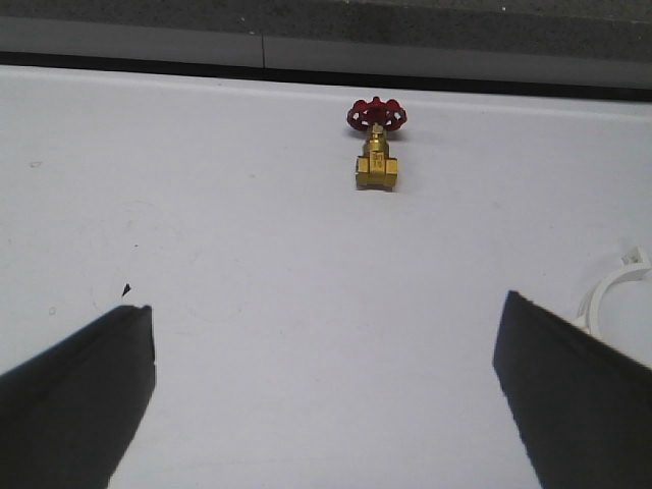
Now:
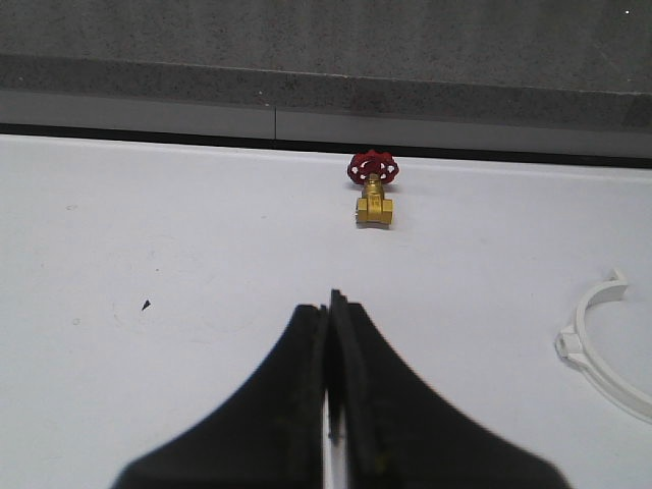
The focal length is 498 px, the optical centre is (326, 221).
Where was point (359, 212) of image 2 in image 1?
[359, 173]
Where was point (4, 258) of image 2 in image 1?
out of view
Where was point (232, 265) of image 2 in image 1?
[219, 239]
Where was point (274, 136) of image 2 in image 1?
[263, 64]
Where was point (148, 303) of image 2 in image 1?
[128, 287]
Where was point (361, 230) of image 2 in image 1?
[361, 193]
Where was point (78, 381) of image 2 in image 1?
hidden
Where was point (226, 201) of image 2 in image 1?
[210, 154]
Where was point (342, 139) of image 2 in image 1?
[343, 68]
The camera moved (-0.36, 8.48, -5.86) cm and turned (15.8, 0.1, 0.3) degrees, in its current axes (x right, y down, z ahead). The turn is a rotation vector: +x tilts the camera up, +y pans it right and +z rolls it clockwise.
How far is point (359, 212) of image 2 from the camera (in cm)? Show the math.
In image 1: (359, 173)
Lens distortion: small
With the camera's turn undone = (359, 173) rotated by (-15.8, -0.1, -0.3) degrees = (359, 311)
Shift in y = 311 - 212 = 99 px
Pixels from centre = 311 - 221 = 90 px
Depth = (focal length × move down - pixels from centre × move ahead) / shift = (498 × 8.48 - 90 × (-5.86)) / 99 = (4223.04 - (-527.4)) / 99 = 4750.44 / 99 = 48.0 cm
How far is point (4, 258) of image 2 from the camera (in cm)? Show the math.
In image 1: out of view, so can't triangulate
Depth by eye ≈ 43.1 cm
